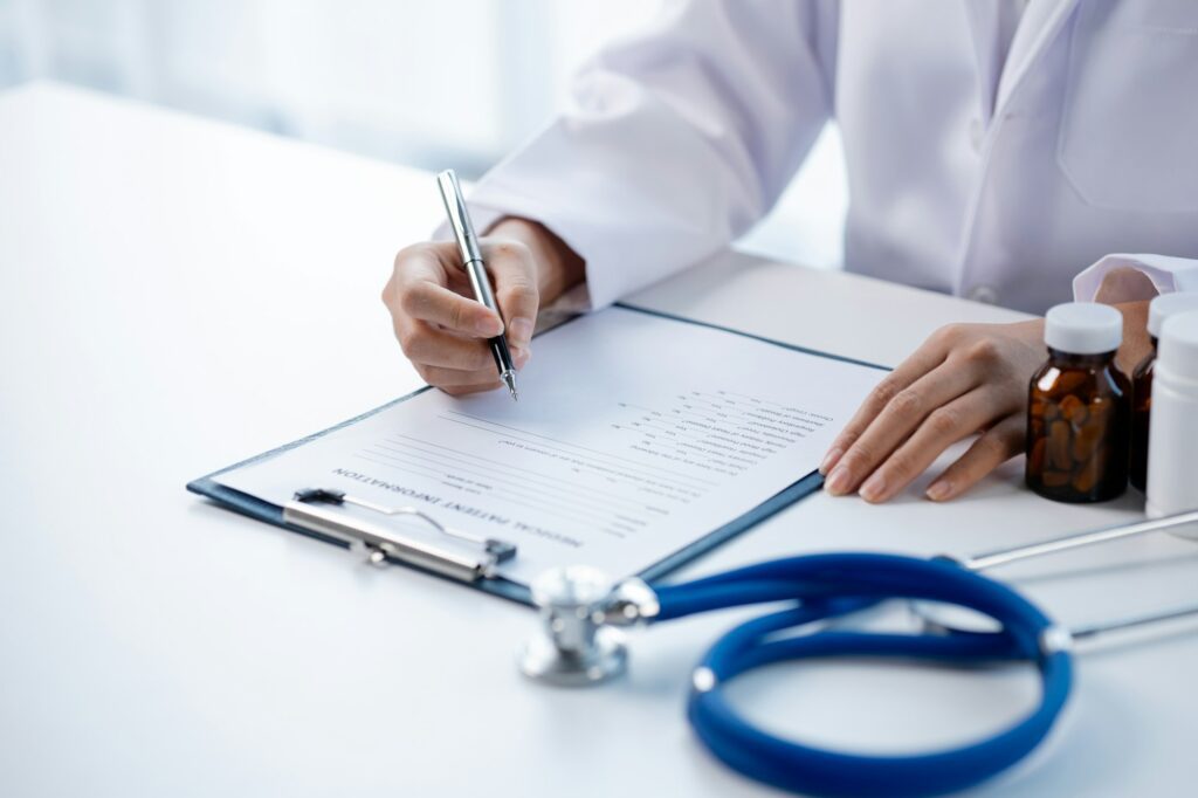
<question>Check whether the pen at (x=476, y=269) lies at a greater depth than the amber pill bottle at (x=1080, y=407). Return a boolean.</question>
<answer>true</answer>
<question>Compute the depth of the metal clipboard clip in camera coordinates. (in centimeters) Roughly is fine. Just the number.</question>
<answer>104</answer>
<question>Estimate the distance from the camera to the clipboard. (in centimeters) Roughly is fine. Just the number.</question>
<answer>105</answer>
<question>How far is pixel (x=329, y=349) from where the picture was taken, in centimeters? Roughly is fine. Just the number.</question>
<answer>130</answer>
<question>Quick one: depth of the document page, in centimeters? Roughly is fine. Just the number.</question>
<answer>114</answer>
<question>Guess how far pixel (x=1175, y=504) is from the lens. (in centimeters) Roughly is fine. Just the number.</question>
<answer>103</answer>
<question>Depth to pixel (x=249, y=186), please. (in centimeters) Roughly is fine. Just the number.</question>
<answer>161</answer>
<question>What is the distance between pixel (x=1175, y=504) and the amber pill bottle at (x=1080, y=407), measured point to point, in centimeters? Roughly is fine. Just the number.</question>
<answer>6</answer>
